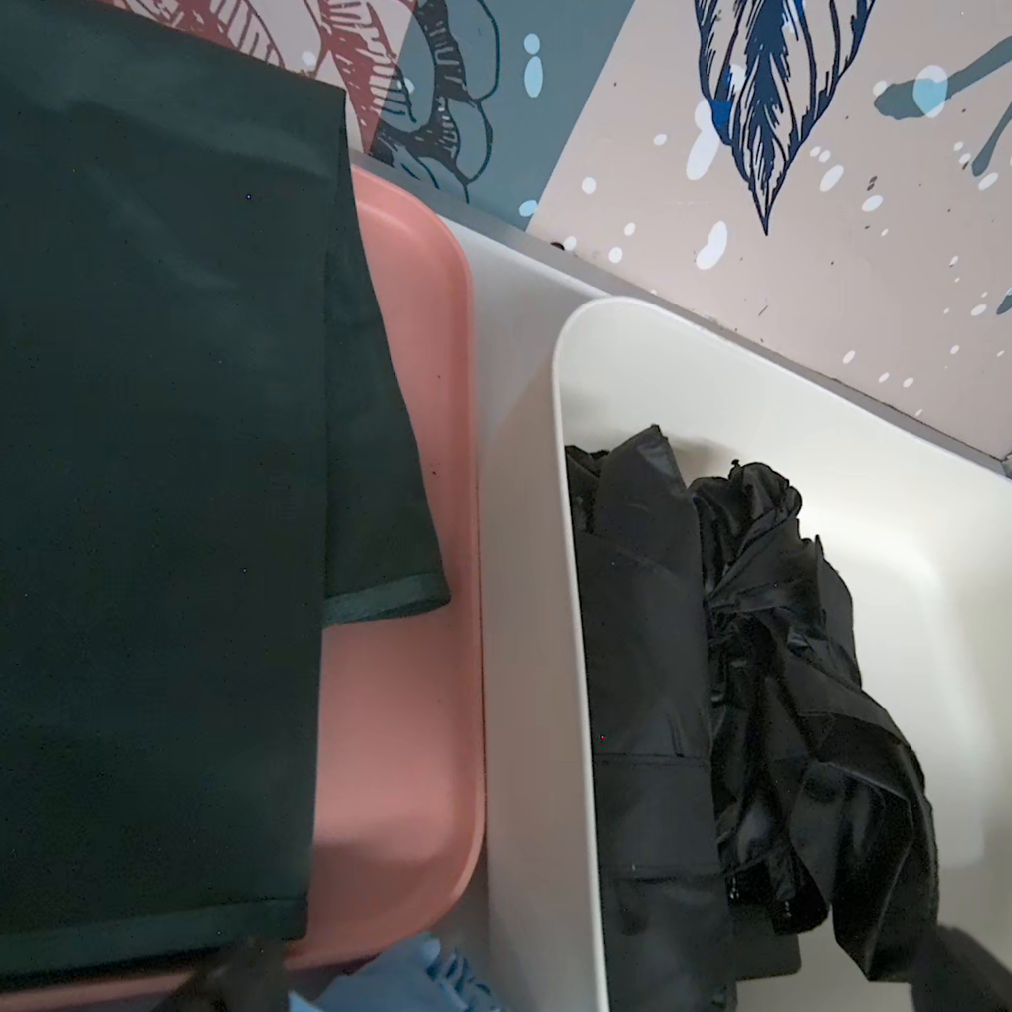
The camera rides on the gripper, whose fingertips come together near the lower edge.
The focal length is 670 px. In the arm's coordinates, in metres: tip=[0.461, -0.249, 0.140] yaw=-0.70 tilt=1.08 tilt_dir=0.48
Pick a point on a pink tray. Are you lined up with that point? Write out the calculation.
Pink tray: at (398, 765)
Where the gripper would land, going straight down: (368, 959)
Error right in the image ≈ 0.009 m
Error up in the image ≈ 0.050 m
Image right, in the arm's axes = (cos(yaw), sin(yaw)) = (cos(-0.70), sin(-0.70)) = (0.765, -0.644)
Image up, in the arm's axes = (-sin(yaw), cos(yaw)) = (0.644, 0.765)
Move = error right × image right + error up × image up = 0.009 × (0.765, -0.644) + 0.050 × (0.644, 0.765) = (0.039, 0.032) m
Goal = tip + move = (0.461, -0.249) + (0.039, 0.032) = (0.500, -0.217) m
Length of the move = √(0.039² + 0.032²) = 0.050 m
Lined up (within 0.02 m)? 0.050 ≥ 0.02, so no
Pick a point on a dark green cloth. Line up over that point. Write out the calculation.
Dark green cloth: at (73, 430)
Where the gripper would land, going straight down: (368, 959)
Error right in the image ≈ -0.096 m
Error up in the image ≈ 0.119 m
Image right, in the arm's axes = (cos(yaw), sin(yaw)) = (cos(-0.70), sin(-0.70)) = (0.765, -0.644)
Image up, in the arm's axes = (-sin(yaw), cos(yaw)) = (0.644, 0.765)
Move = error right × image right + error up × image up = -0.096 × (0.765, -0.644) + 0.119 × (0.644, 0.765) = (0.003, 0.153) m
Goal = tip + move = (0.461, -0.249) + (0.003, 0.153) = (0.464, -0.096) m
Length of the move = √(0.003² + 0.153²) = 0.153 m
Already lined up (within 0.02 m)? 0.153 ≥ 0.02, so no
